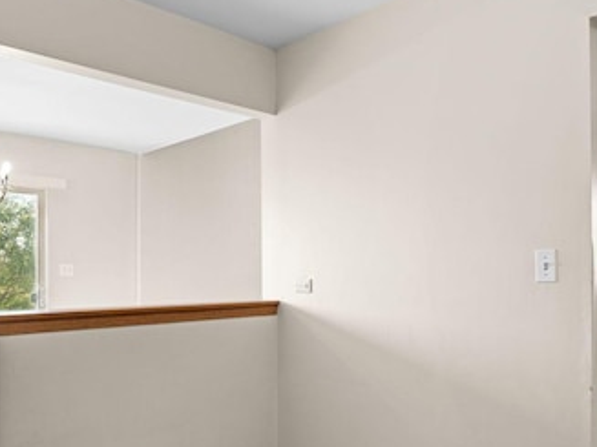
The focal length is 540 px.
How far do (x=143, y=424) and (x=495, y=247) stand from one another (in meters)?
1.81

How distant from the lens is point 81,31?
8.40 feet

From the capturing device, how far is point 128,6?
8.98 ft

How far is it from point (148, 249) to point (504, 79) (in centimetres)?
452

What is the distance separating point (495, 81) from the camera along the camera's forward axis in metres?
2.26

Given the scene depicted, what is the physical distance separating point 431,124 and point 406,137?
0.48ft

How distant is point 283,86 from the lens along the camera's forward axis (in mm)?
3281

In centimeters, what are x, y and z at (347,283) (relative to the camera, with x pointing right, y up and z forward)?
(26, -32, 278)

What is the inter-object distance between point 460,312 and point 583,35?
1.16m

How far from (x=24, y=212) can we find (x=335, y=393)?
157 inches

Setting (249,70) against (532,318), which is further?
(249,70)

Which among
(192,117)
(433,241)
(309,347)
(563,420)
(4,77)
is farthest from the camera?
(192,117)

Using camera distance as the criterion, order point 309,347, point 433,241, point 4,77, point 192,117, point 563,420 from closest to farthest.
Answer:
point 563,420 → point 433,241 → point 309,347 → point 4,77 → point 192,117

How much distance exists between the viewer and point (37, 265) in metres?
5.43

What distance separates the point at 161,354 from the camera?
8.65 ft

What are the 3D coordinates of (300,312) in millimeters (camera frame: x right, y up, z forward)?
(16, -517, 3038)

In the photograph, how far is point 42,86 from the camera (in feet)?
13.0

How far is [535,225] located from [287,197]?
1.49 metres

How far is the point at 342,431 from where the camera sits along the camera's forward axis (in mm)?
2732

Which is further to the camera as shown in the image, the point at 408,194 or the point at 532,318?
the point at 408,194

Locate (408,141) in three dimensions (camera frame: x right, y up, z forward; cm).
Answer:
(52, 37, 256)

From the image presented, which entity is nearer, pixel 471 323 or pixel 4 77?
pixel 471 323

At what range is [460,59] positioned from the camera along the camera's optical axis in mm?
2388
